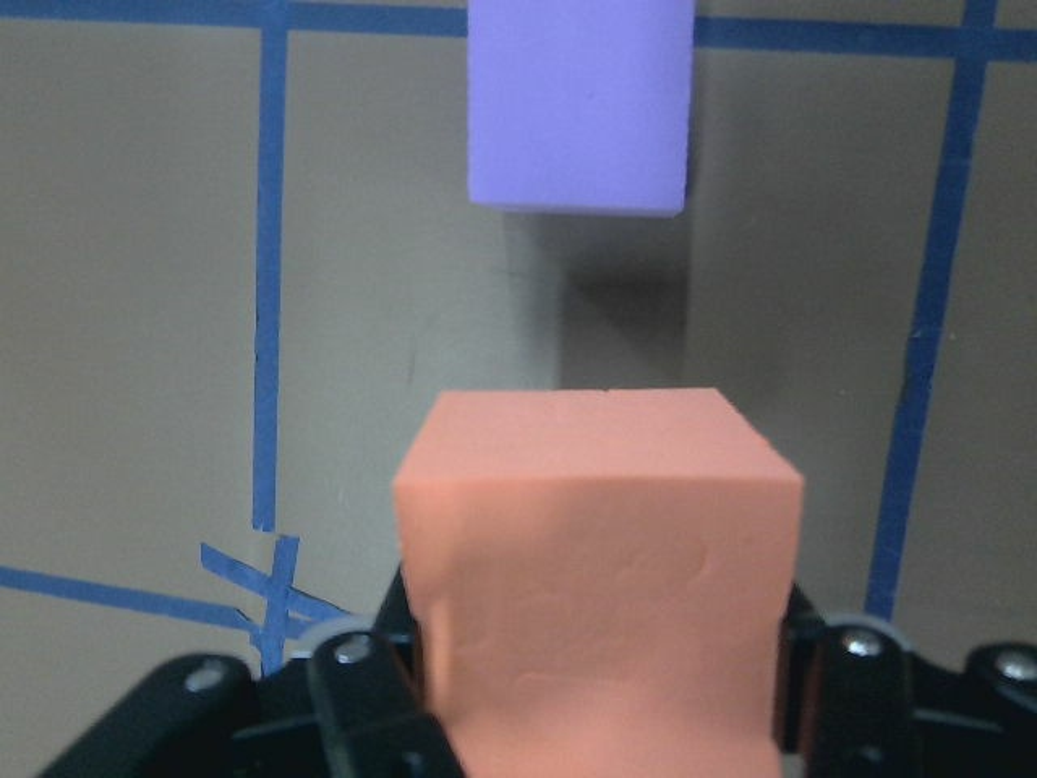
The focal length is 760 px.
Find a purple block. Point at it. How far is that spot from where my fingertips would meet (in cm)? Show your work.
Where the fingertips would meet: at (586, 570), depth ≈ 15.9 cm
Purple block: at (577, 81), depth ≈ 20.3 cm
Ahead = object depth - fingertip depth = 20.3 - 15.9 = 4.4 cm
Right of the fingertips ≈ 0.1 cm
Down from the fingertips ≈ -12.0 cm
Straight-line distance = √(ahead² + right² + down²) = √(4.4² + 0.1² + (-12.0)²) = 12.8 cm
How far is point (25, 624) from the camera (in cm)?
33.8
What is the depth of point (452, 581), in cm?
12.1
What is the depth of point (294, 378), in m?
0.30
